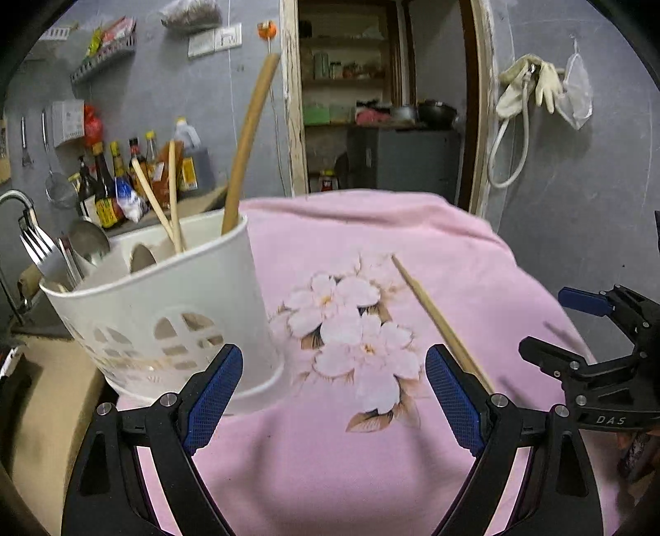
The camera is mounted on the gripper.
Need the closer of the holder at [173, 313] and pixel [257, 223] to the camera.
the holder at [173, 313]

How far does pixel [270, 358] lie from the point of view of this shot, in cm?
16.4 centimetres

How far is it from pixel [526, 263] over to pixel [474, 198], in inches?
13.4 inches

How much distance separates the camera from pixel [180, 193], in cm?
62.5 centimetres

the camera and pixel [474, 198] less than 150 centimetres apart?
yes

